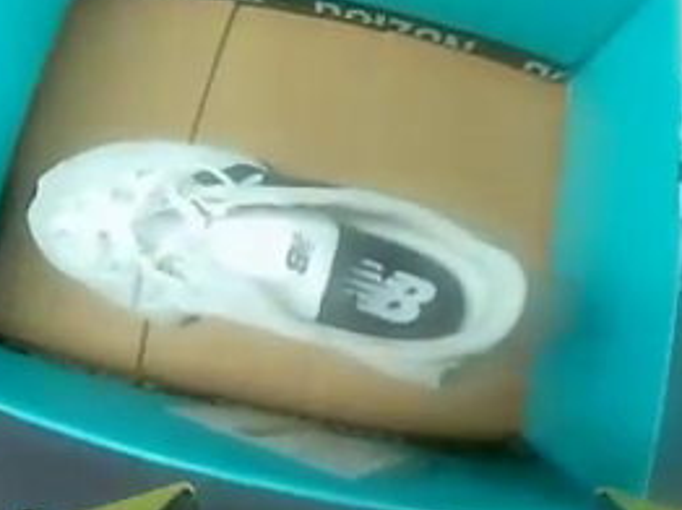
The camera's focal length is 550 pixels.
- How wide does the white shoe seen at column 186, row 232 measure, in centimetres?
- around 7.3 centimetres
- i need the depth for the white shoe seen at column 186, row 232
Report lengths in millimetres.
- around 255 millimetres
